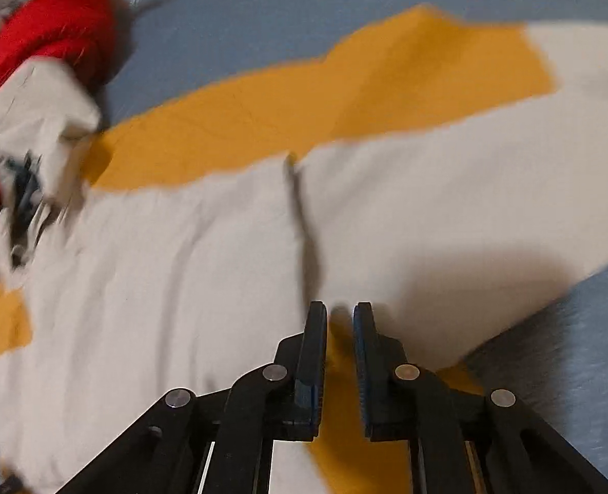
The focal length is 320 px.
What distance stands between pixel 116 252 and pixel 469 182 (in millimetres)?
249

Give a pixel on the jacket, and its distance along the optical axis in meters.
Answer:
(171,268), 0.196 meters

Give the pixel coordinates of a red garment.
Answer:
(32, 27)

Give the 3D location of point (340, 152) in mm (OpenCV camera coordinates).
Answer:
(20, -53, 172)

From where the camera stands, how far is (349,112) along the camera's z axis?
18.0 cm

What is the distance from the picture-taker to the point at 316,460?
0.413 feet

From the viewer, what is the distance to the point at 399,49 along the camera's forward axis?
17.6cm

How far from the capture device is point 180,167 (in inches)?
8.85

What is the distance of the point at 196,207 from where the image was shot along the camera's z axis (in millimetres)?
204

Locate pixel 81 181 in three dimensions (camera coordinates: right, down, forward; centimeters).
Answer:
(-21.7, -5.8, 24.6)

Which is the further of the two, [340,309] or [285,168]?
[285,168]

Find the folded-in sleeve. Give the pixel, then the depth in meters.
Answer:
(515, 196), 0.128 meters

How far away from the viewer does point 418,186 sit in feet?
0.485

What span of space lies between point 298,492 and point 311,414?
0.099m

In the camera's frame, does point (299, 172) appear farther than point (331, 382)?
Yes

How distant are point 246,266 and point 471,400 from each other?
13.0cm

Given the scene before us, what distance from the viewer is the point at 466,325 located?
121 mm

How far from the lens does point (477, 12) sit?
0.208 meters

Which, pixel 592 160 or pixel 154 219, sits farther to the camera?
pixel 154 219

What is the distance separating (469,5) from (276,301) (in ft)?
1.058
